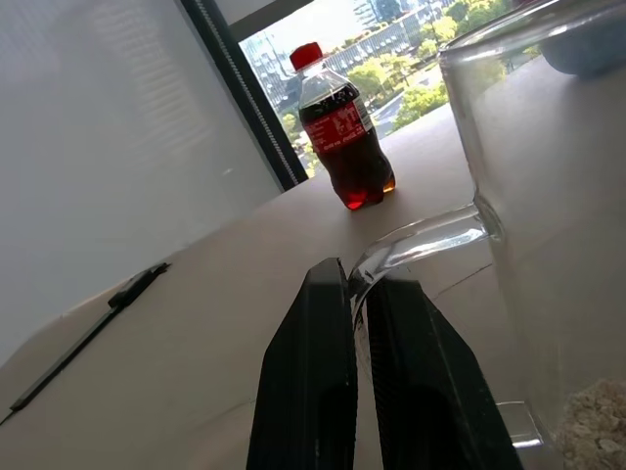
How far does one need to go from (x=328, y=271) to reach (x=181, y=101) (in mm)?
778

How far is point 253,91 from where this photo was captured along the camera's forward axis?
0.75 metres

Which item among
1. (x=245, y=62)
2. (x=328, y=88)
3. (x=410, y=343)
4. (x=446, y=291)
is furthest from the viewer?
(x=245, y=62)

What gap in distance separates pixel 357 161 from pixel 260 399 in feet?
1.02

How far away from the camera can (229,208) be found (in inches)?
31.97

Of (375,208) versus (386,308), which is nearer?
(386,308)

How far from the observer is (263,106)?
76.8 cm

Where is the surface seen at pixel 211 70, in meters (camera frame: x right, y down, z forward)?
(-0.206, -0.325, 0.760)

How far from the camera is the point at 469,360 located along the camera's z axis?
6.5 centimetres

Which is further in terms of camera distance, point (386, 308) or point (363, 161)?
point (363, 161)

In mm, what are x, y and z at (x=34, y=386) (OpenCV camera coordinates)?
(-269, 145, 363)

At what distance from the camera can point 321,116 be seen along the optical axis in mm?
342

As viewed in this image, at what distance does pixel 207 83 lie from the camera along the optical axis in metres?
0.76

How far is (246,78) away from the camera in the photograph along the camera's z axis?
0.74 metres

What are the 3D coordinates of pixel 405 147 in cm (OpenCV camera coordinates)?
(11.0, -10.8, 48.0)

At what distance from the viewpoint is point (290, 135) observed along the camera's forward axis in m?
0.81

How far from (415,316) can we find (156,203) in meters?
0.79

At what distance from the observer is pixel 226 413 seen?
0.676 ft

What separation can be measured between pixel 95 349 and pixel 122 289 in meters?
0.10

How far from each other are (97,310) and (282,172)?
1.437 feet

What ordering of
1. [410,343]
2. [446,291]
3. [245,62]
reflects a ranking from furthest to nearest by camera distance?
[245,62] → [446,291] → [410,343]

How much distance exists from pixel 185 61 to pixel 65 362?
0.59 meters

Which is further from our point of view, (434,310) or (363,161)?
(363,161)
